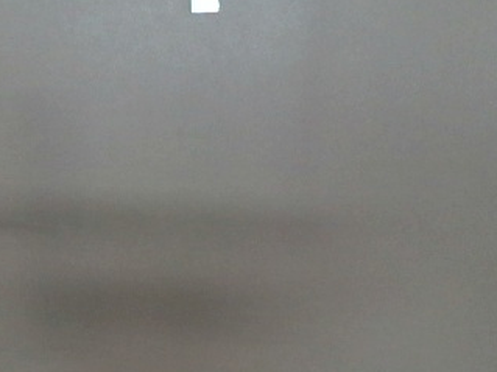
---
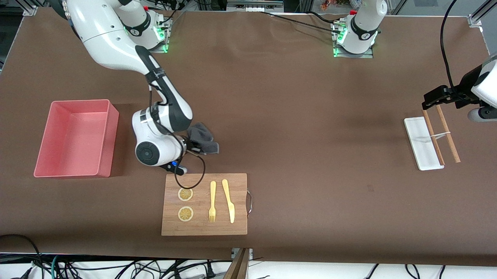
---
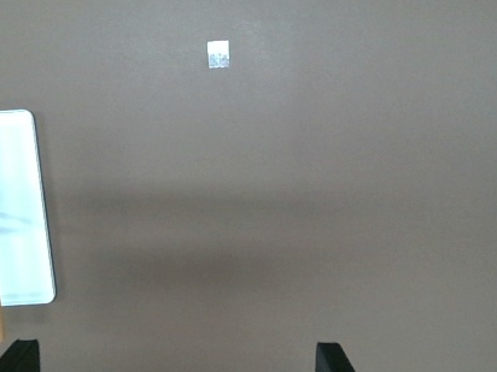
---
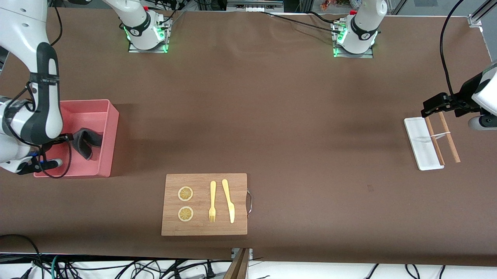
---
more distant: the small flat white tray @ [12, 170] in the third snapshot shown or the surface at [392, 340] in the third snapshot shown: the surface at [392, 340] in the third snapshot shown
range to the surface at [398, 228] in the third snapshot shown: 60.0 centimetres
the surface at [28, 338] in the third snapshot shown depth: 58.2 centimetres
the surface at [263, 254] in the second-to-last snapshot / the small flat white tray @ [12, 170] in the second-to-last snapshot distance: 32.2 centimetres
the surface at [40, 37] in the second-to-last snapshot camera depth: 51.9 centimetres
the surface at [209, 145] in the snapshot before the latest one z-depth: 56.0 centimetres
